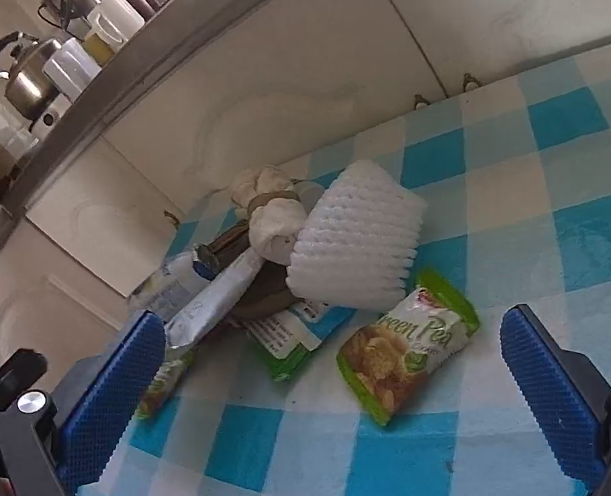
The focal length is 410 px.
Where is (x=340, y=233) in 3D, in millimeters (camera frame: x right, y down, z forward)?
(19, -8, 228)

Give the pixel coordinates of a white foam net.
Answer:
(357, 249)

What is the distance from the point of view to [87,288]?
0.847 metres

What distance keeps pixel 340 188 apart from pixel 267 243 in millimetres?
61

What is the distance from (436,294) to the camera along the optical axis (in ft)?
0.693

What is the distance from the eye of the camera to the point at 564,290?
0.590ft

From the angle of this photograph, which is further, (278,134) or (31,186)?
(31,186)

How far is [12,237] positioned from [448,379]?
0.867 metres

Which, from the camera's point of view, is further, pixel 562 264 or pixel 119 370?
pixel 562 264

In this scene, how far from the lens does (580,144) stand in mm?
221

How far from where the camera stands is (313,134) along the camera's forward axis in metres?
0.429

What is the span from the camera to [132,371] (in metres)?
0.095

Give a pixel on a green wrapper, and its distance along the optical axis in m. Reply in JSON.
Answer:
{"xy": [293, 336], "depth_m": 0.263}

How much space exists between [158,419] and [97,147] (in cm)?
38.6

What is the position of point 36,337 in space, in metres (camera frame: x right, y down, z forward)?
(-0.562, 0.203, 0.721)

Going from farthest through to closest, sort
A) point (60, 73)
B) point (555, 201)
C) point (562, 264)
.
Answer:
point (60, 73)
point (555, 201)
point (562, 264)

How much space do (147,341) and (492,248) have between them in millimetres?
195

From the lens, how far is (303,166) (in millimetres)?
429

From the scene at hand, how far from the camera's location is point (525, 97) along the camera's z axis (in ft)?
0.916
